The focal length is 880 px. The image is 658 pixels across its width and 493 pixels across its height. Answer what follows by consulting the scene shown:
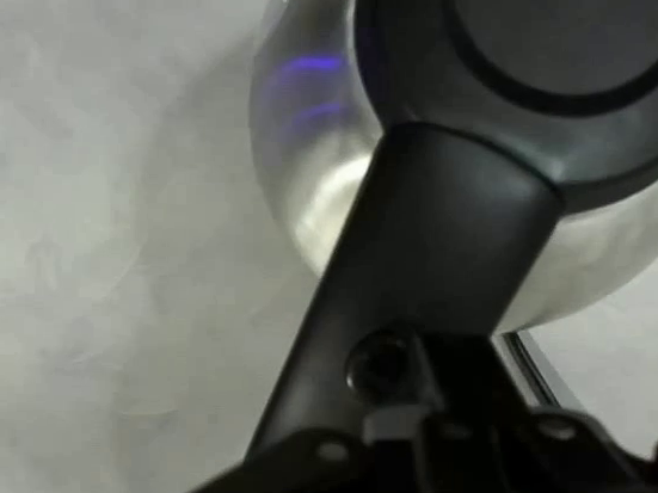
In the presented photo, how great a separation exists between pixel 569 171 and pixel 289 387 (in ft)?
0.251

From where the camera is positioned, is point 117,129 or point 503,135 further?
point 117,129

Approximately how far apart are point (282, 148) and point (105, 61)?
20.2 centimetres

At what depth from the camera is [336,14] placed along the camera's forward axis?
210 mm

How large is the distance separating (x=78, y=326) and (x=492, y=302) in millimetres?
280

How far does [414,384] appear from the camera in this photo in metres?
0.160

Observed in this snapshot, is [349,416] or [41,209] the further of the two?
[41,209]

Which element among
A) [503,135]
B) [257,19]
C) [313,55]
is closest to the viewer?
[503,135]

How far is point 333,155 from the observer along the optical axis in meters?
0.222

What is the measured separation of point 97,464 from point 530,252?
299mm

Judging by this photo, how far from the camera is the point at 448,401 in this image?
0.140 meters

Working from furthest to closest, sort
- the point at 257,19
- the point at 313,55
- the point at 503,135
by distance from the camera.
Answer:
the point at 257,19 → the point at 313,55 → the point at 503,135

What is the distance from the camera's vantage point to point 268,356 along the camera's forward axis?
1.374 feet

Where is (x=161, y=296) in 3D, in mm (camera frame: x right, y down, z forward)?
(-81, 24, 419)

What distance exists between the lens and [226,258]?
41.8 centimetres

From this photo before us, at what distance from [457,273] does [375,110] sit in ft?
0.137

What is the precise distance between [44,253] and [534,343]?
0.785 ft

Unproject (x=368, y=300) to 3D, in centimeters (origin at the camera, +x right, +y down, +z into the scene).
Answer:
(0.8, 1.2, 18.9)

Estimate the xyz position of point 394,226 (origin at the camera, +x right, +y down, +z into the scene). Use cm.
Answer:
(1.4, -0.4, 18.9)

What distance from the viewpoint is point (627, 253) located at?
0.713ft

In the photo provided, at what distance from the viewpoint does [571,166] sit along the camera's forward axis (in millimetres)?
190

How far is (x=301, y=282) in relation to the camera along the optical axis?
0.418 m

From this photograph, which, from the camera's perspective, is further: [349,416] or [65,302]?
[65,302]
